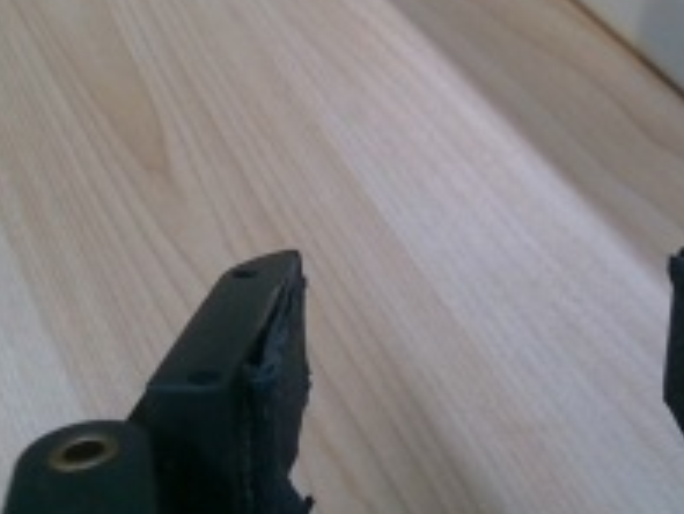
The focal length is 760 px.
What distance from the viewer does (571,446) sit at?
0.145m

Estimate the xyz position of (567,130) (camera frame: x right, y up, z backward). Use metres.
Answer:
(0.057, 0.032, -0.185)

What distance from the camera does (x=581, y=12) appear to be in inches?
8.14

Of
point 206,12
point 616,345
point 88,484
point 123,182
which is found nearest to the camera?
point 88,484

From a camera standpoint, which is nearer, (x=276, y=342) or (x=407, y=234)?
(x=276, y=342)

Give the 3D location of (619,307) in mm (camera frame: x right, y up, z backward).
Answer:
(61, -11, -159)

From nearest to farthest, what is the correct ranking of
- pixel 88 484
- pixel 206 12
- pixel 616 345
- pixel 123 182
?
pixel 88 484
pixel 616 345
pixel 123 182
pixel 206 12

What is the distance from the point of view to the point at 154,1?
22.4 cm

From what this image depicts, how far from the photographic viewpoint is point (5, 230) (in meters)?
0.186

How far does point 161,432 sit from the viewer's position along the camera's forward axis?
0.073 m

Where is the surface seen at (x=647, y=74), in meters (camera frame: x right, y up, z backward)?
(0.081, 0.048, -0.192)

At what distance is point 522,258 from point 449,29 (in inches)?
2.98

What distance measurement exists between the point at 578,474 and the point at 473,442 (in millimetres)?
21

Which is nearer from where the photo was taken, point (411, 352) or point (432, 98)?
point (411, 352)

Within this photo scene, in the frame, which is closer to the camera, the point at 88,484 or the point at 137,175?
the point at 88,484

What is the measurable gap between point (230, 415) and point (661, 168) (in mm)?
142

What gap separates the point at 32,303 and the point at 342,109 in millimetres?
86

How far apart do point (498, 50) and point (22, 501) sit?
0.171 meters

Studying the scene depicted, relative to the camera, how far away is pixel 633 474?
0.140 meters

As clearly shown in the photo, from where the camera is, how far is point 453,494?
142 mm

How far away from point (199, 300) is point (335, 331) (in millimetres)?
31

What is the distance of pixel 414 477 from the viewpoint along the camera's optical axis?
145mm

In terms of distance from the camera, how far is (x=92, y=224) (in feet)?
0.605
